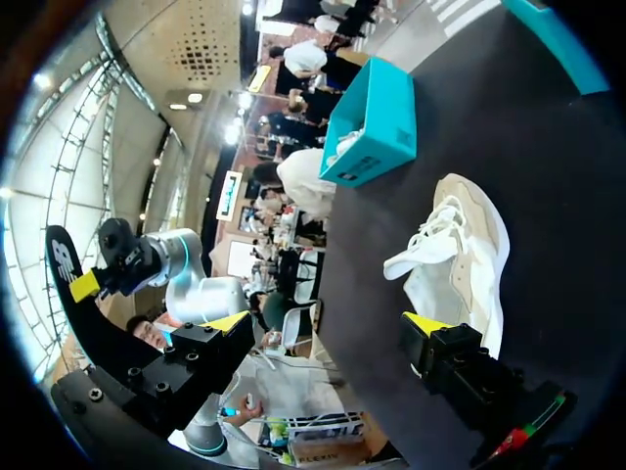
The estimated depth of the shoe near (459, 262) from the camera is 0.180m.
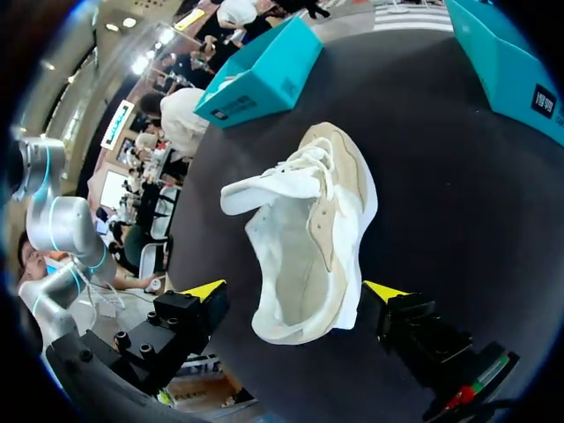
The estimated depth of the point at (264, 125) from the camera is 0.430m.
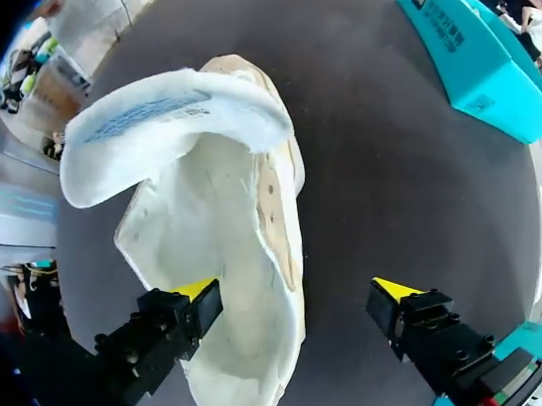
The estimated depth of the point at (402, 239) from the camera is 0.180m.
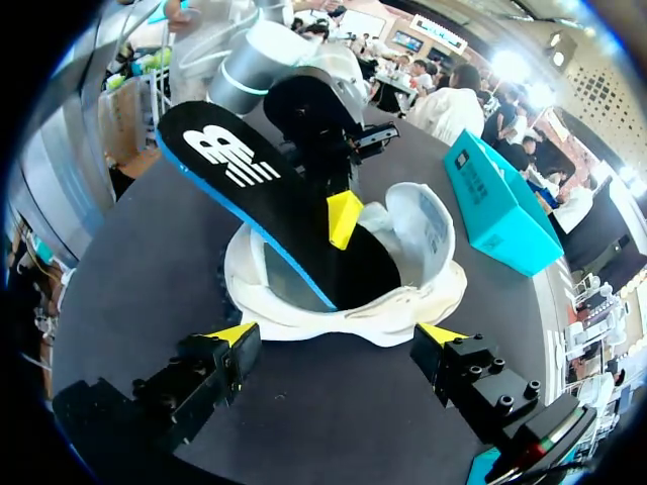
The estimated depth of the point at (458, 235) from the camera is 0.388m.
